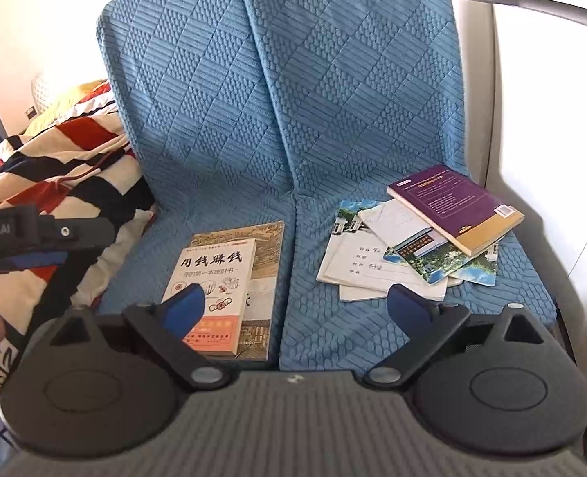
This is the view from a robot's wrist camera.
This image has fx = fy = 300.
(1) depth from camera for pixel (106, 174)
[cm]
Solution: About 58.3 centimeters
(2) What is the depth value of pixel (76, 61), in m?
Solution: About 1.315 meters
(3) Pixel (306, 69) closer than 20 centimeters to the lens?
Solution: Nope
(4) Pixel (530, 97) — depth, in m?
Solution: About 0.352 meters
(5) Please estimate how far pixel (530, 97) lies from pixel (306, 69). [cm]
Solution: About 39.5 centimeters
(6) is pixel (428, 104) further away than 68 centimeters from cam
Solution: Nope
